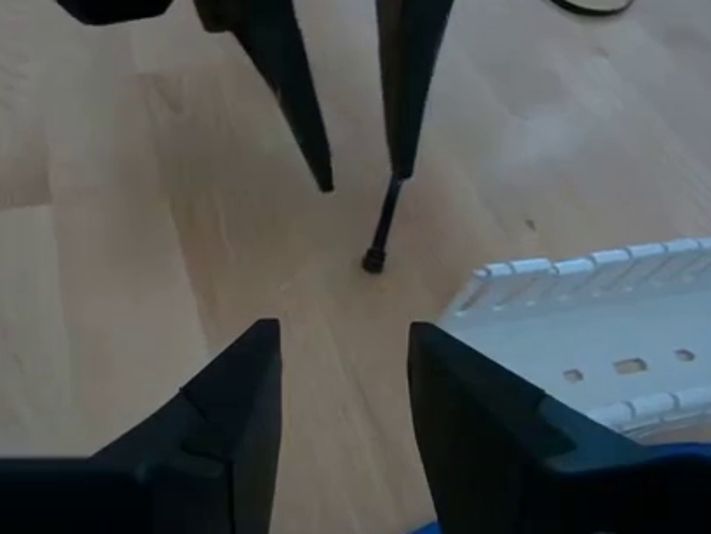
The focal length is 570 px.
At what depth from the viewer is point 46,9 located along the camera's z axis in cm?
26.1

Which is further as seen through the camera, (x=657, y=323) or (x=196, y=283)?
(x=657, y=323)

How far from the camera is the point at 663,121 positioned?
1.091 ft

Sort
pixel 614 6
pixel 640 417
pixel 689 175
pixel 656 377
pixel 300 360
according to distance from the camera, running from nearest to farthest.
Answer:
pixel 640 417, pixel 300 360, pixel 656 377, pixel 689 175, pixel 614 6

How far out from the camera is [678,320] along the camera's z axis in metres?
0.254

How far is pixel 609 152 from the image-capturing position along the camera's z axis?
12.05 inches

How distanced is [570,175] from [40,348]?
0.247 meters

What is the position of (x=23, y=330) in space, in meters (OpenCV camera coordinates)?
(-0.113, 0.022, 0.180)

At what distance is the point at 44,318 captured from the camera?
184 mm

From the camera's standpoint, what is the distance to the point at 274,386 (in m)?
0.089

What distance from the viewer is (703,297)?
0.263 metres

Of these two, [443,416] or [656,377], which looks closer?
[443,416]

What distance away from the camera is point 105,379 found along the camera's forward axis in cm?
17.9

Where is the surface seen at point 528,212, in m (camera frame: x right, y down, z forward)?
(0.077, -0.025, 0.269)

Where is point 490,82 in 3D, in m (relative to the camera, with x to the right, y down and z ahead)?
(0.071, -0.099, 0.314)

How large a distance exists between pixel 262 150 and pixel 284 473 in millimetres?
137

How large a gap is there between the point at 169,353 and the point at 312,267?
0.065m

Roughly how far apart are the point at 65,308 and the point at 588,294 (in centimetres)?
19.0

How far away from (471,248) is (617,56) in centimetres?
19.4

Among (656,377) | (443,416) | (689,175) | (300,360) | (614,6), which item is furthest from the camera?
(614,6)

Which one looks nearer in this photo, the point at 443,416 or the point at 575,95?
the point at 443,416

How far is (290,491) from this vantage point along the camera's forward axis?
177 millimetres
